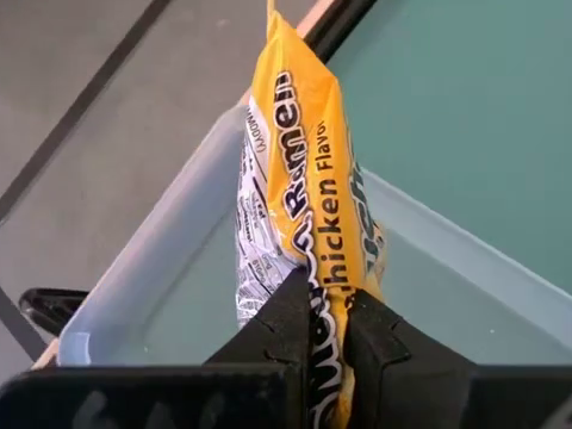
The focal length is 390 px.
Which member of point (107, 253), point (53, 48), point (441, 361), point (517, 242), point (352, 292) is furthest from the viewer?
point (53, 48)

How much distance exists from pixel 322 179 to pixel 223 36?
1.101 meters

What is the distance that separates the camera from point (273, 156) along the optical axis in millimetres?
106

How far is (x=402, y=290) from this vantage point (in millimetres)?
239

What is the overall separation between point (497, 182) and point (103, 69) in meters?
1.228

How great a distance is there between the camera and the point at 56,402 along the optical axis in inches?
1.41

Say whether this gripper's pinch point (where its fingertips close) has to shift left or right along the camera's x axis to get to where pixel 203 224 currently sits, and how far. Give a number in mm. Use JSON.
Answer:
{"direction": "left", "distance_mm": 65}

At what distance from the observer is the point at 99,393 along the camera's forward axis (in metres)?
0.035

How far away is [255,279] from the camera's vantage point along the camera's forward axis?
11.2 centimetres

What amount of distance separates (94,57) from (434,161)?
4.270 feet

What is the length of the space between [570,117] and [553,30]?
5.9 cm

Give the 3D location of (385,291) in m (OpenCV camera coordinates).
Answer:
(0.062, 0.048, 0.242)

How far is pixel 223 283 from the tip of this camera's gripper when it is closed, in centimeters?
16.4

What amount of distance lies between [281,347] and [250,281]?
2.02 inches

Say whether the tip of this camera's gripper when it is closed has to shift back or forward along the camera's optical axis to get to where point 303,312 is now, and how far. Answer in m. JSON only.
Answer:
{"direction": "back", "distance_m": 0.033}

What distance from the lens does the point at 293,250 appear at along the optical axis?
0.315 ft

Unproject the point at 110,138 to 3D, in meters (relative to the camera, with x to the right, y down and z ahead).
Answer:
(-0.508, -0.218, 1.107)

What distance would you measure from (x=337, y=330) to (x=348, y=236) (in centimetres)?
2.3

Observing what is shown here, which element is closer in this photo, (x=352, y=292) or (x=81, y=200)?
(x=352, y=292)

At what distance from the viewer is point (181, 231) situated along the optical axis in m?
0.250

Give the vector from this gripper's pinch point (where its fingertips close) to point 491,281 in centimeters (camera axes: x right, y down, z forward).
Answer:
(11.3, 2.0, 11.9)

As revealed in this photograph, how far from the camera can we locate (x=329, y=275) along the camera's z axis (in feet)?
0.292

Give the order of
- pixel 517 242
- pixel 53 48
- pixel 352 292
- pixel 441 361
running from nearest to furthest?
pixel 441 361 < pixel 352 292 < pixel 517 242 < pixel 53 48

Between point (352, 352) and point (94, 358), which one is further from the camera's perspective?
point (94, 358)

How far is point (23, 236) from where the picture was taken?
3.829ft

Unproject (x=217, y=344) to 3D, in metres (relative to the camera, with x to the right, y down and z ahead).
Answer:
(-0.046, 0.087, 0.256)

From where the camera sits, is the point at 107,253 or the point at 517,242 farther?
the point at 107,253
